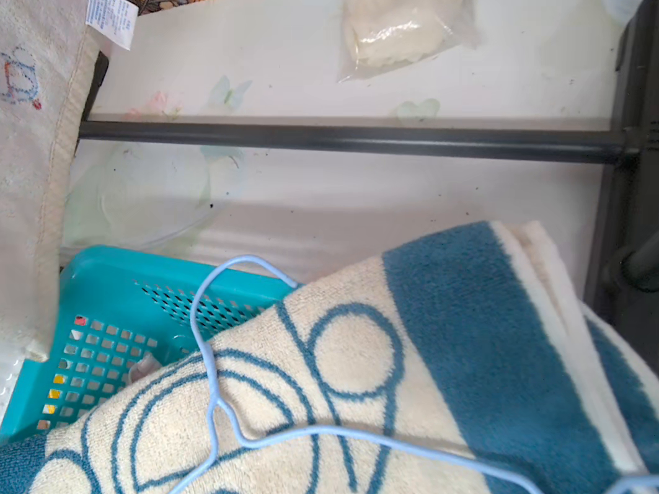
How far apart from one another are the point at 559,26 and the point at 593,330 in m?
0.279

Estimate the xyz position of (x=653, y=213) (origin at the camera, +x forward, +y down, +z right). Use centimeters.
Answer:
(27.2, -1.6, 18.3)

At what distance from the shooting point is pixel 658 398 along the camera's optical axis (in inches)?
6.86

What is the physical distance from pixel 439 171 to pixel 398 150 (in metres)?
0.039

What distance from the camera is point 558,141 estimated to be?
30.3 centimetres

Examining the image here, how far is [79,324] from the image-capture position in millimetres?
286

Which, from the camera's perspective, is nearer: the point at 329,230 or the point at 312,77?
the point at 329,230

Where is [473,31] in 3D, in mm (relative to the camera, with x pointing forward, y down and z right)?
(390, -165, 116)

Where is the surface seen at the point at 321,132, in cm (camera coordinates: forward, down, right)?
(35.7, -8.6, -1.0)

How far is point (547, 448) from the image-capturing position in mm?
174

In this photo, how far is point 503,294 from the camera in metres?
0.171

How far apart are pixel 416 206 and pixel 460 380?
0.185 m

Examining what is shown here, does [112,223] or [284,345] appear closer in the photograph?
[284,345]

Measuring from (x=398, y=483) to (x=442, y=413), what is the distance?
3.6 centimetres

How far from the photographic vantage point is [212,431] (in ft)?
0.669

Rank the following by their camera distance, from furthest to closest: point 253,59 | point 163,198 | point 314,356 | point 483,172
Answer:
point 253,59 → point 163,198 → point 483,172 → point 314,356

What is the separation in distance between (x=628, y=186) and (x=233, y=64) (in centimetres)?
36.2

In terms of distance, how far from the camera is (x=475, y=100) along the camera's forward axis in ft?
1.205

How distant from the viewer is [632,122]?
0.305 meters

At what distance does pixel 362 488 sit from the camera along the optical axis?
18.6 centimetres

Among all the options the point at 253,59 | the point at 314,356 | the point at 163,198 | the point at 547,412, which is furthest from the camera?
the point at 253,59

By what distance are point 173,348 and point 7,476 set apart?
0.151 m

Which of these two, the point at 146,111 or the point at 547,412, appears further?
the point at 146,111
